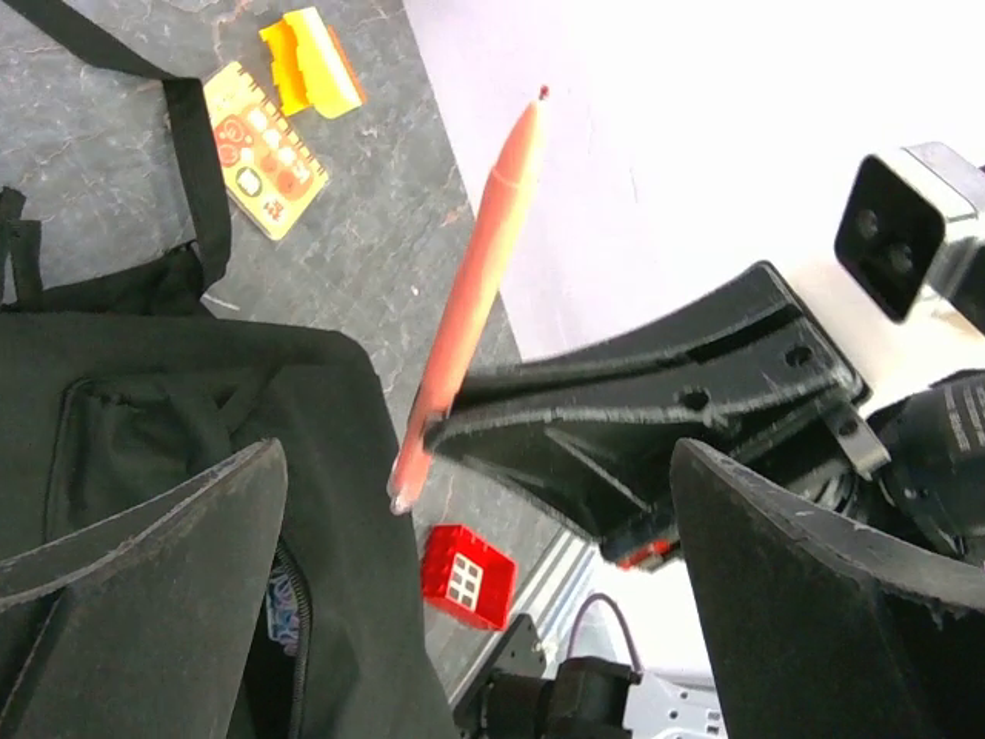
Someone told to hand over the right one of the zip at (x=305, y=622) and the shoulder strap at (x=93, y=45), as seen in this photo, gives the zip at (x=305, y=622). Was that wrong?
no
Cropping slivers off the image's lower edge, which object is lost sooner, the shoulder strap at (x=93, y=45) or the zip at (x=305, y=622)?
the zip
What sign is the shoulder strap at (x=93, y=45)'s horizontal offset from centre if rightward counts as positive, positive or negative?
negative
